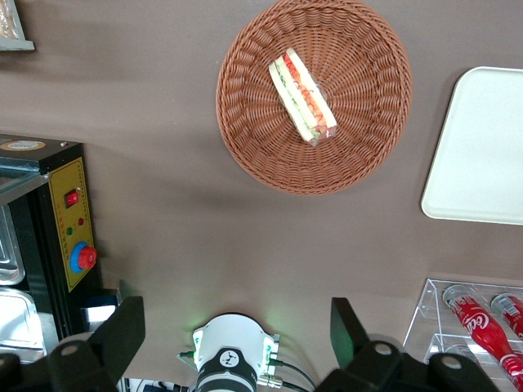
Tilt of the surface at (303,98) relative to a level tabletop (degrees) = 43
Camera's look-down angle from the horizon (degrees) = 67
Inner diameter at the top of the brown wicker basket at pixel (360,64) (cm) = 27.4
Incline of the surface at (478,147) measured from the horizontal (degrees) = 1
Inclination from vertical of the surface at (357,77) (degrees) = 85
